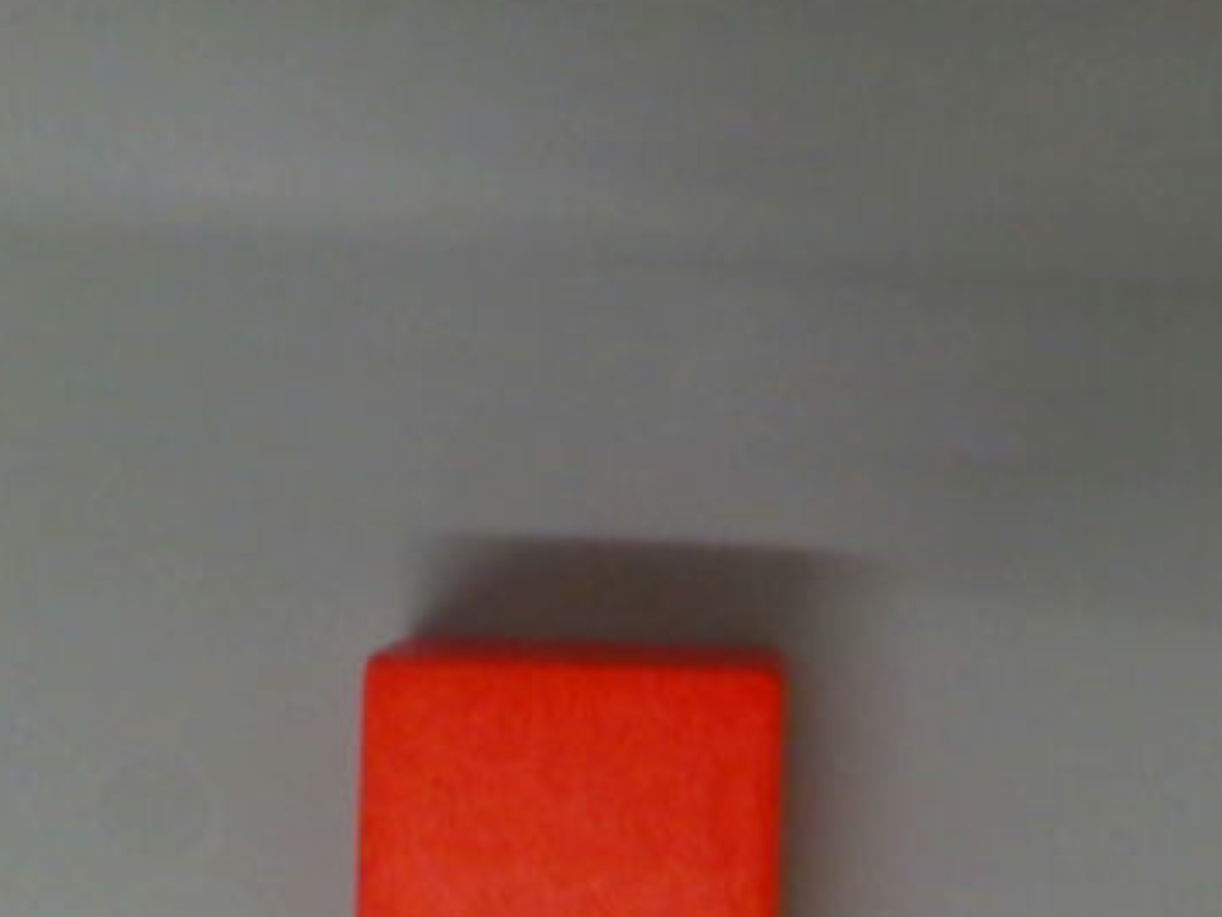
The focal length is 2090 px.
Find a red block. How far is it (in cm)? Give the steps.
Pixel: (568, 805)
Edge pixels: (362, 853), (777, 869)
Size in the image = sqrt((777 - 362)^2 + (869 - 853)^2) = 415 px
Physical size: about 4.5 cm
Depth = focal length * physical size / size in the image = 2090 * 4.5 / 415 = 22.7 cm
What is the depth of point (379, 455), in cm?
24.6
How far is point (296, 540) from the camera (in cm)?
24.6
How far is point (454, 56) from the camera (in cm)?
24.4
